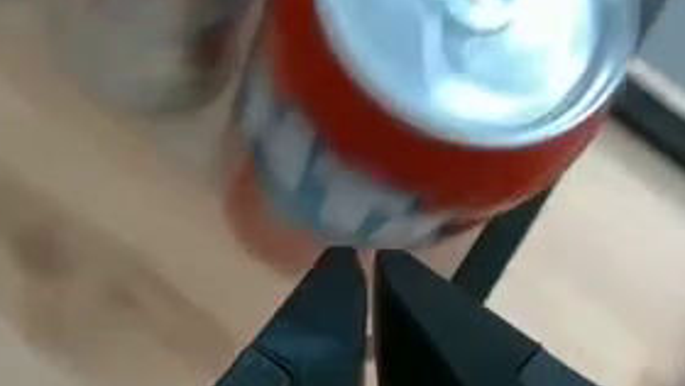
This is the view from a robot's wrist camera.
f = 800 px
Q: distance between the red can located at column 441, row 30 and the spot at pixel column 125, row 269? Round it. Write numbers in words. twenty-seven centimetres
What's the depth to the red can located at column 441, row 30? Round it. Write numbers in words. thirteen centimetres
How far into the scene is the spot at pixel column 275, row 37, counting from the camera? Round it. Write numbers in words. fourteen centimetres
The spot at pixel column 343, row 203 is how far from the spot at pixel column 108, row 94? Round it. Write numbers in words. ten centimetres
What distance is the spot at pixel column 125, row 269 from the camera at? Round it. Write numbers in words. thirty-seven centimetres
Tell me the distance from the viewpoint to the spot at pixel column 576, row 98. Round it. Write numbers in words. thirteen centimetres
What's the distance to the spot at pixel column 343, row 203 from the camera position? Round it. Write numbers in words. sixteen centimetres
